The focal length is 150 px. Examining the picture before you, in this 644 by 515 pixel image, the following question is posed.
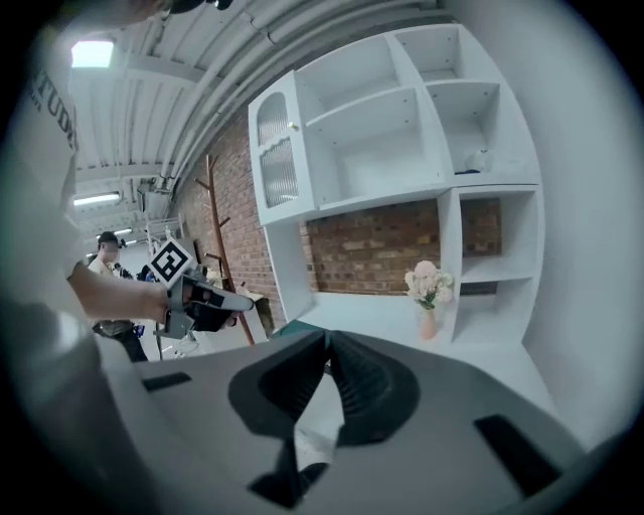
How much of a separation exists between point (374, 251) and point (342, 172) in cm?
41.9

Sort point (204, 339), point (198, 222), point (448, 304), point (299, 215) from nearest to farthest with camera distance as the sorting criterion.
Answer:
1. point (448, 304)
2. point (299, 215)
3. point (204, 339)
4. point (198, 222)

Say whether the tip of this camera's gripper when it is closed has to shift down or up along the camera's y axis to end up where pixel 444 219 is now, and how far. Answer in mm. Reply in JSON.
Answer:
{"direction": "up", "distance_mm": 178}

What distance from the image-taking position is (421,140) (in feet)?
1.39

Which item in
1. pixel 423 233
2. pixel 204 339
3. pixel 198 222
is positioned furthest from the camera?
pixel 198 222

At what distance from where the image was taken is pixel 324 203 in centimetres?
53.9

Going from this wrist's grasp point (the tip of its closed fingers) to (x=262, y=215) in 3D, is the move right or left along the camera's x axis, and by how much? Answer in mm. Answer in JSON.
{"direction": "left", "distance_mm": 274}

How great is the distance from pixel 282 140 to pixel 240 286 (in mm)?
782

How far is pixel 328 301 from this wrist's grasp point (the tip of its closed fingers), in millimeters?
777

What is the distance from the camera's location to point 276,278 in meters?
0.69

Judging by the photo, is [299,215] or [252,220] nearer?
[299,215]

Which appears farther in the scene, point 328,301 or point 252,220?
point 252,220

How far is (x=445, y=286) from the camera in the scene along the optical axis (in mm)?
354

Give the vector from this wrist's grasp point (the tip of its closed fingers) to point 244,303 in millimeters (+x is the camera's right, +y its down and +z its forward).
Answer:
(-136, 28, 132)

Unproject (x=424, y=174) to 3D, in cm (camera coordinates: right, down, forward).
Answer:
(38.7, -32.7, 50.1)

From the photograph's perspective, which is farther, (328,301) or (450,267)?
(328,301)

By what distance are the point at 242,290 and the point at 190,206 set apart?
216.9 cm

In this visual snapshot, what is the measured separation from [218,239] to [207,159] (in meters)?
0.46

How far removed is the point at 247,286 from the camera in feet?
4.67

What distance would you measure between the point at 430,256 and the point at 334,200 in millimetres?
509

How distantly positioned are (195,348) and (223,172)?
89.46 inches

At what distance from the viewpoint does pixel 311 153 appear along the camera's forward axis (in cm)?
47.8

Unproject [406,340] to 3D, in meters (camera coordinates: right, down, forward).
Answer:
(0.297, 0.314, 0.489)

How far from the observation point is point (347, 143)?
59.7 centimetres

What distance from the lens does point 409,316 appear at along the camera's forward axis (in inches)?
23.74

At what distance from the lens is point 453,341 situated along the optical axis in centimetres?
39.9

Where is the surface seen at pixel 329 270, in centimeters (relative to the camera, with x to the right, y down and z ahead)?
(1.8, 8.2, 91.1)
